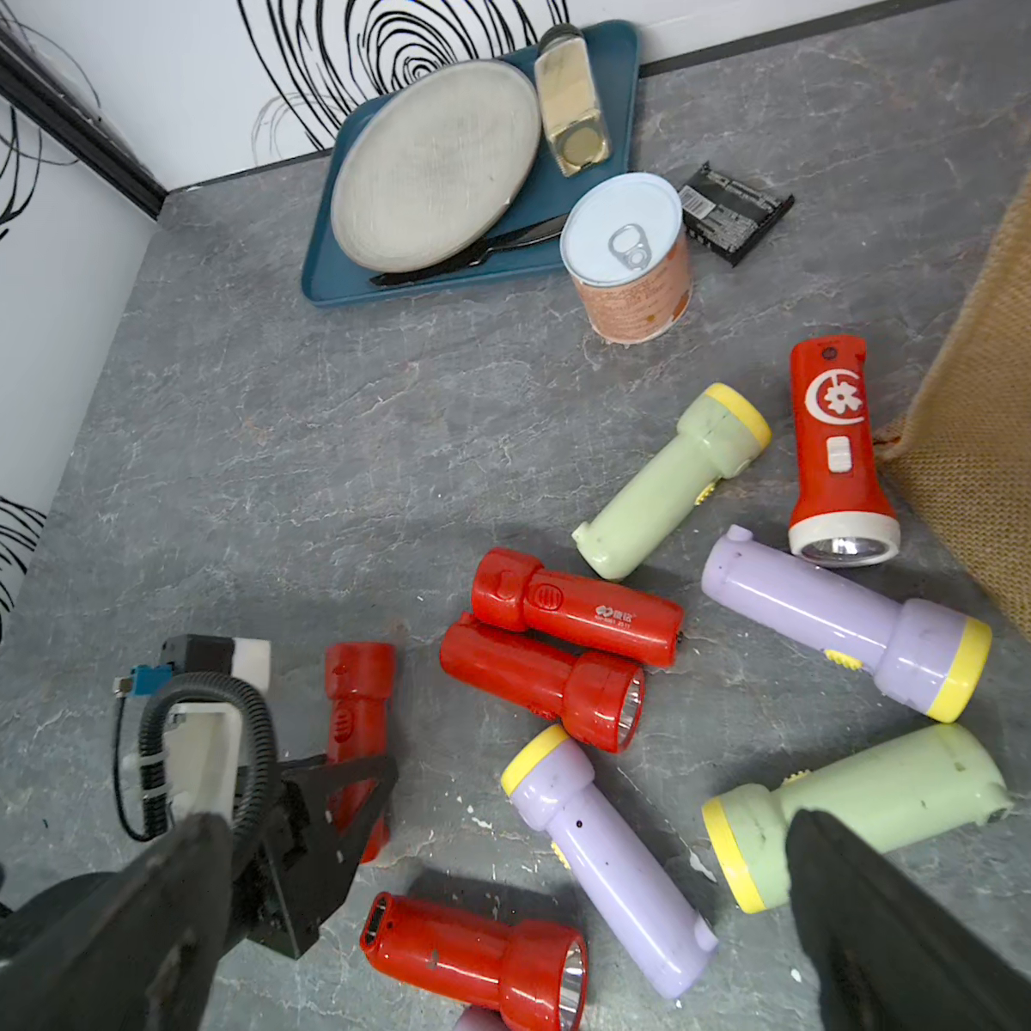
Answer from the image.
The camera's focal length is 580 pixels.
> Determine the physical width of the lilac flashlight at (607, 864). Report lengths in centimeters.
3.6 centimeters
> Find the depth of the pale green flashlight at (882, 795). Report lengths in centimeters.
24.8 centimeters
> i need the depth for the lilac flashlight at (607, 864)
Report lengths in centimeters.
28.2 centimeters
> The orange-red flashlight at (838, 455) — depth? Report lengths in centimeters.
29.0 centimeters
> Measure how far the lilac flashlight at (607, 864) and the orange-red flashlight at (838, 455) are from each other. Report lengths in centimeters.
22.2 centimeters
